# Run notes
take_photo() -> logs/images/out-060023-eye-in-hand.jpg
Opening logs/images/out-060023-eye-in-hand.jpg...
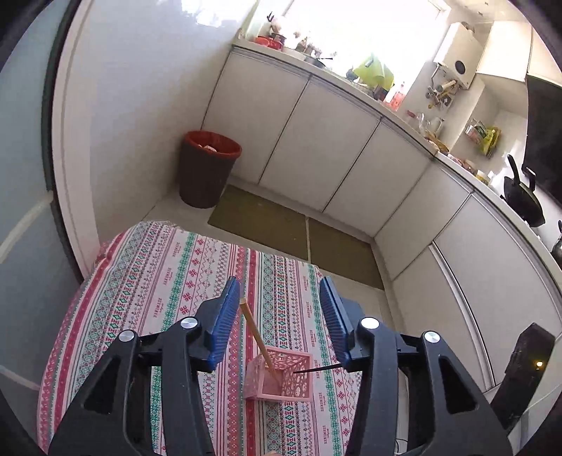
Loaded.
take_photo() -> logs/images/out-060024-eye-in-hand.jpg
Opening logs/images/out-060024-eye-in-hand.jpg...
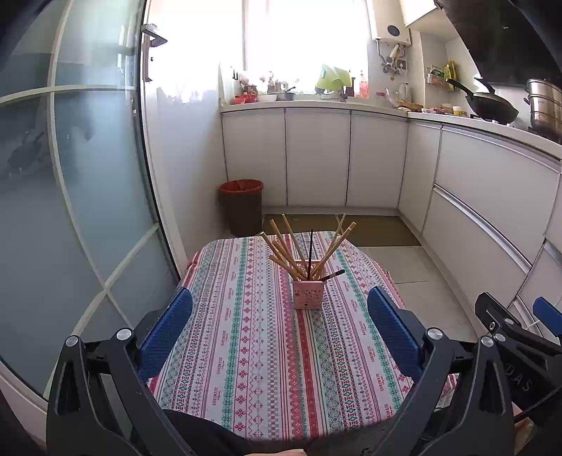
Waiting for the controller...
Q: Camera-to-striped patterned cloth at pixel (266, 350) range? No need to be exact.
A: 16 in.
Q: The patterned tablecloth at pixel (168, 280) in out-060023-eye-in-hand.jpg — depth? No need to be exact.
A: 15 in.
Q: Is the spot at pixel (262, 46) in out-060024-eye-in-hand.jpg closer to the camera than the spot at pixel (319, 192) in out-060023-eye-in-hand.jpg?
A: No.
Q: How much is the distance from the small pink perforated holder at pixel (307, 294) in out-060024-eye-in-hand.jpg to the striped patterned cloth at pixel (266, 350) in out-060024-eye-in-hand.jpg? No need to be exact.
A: 6 in.
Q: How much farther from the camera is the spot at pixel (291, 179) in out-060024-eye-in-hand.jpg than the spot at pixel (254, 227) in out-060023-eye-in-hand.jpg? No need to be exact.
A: 14 in.
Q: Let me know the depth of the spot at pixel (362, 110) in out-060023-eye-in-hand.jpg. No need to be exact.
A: 35 in.
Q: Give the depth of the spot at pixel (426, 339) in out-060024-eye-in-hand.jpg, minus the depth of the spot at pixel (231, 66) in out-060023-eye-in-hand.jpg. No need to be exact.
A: -28 in.
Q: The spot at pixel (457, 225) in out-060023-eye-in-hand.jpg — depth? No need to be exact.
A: 28 in.
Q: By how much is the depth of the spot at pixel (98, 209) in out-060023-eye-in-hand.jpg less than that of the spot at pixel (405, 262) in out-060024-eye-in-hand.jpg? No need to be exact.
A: 24 in.
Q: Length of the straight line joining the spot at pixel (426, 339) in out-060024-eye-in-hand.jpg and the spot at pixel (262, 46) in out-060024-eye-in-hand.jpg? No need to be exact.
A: 85 in.
